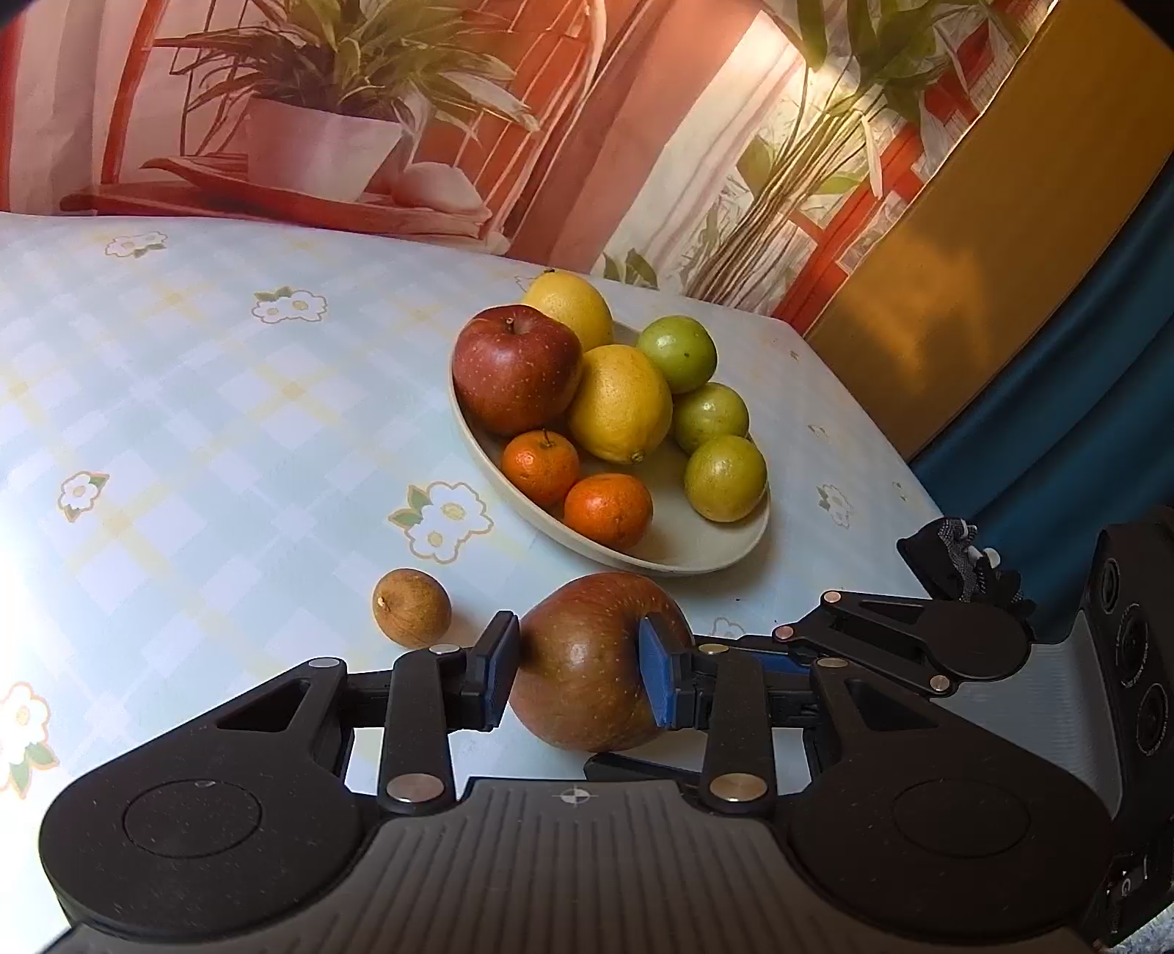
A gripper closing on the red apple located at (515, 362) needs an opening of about 2 in.
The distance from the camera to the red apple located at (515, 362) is 9 in.
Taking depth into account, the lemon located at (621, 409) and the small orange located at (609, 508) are 2 in apart.
